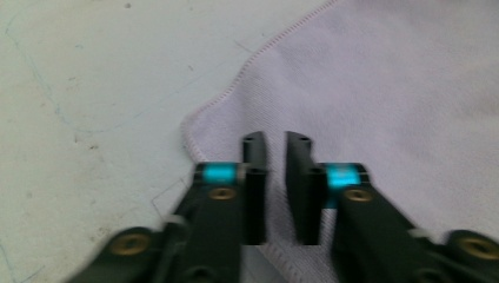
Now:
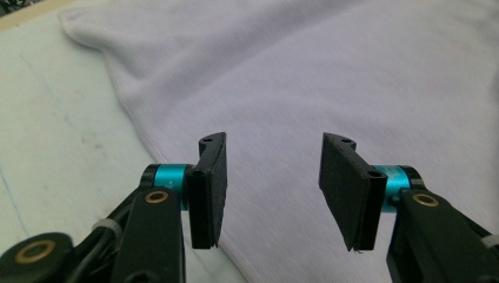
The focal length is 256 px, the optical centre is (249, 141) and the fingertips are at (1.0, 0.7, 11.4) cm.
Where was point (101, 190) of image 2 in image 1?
[96, 202]
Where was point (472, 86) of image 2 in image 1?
out of view
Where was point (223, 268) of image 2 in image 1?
out of view
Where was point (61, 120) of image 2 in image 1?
[51, 113]
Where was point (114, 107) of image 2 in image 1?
[115, 101]
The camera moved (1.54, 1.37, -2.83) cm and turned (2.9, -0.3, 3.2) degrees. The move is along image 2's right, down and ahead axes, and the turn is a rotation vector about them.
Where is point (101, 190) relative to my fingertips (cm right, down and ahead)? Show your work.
In image 1: (96, 202)
Lens distortion: small
Without the rotation = (96, 202) rotated by (-2.9, 0.3, -3.2) degrees = (100, 224)
Parallax in y = 224 - 190 = 34 px
Pixels from centre = 224 - 141 = 83 px
Depth = (focal length × move down - pixels from centre × move ahead) / parallax = (256 × 1.37 - 83 × (-2.83)) / 34 = (350.72 - (-234.89)) / 34 = 585.61 / 34 = 17.2 cm
Right of the camera = (x - centre x) × depth / focal length = (101 - 249) × 17.2 / 256 = -9.9 cm
Down from the camera = (y - centre y) × depth / focal length = (190 - 141) × 17.2 / 256 = 3.3 cm
Offset = (right, down, depth) - fingertips = (-9.9, 3.3, 17.2) - (1.0, 0.7, 11.4) = (-10.9, 2.6, 5.8) cm
Between the fingers? no
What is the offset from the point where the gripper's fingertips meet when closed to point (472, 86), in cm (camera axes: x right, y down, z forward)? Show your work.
In image 1: out of view, so can't triangulate
Depth by eye ≈ 20.0 cm
Right of the camera ≈ 17.6 cm
Down from the camera ≈ -4.3 cm
Offset = (right, down, depth) - fingertips = (17.6, -4.3, 20.0) - (1.0, 0.7, 11.4) = (16.6, -5.0, 8.6) cm
Between the fingers? no
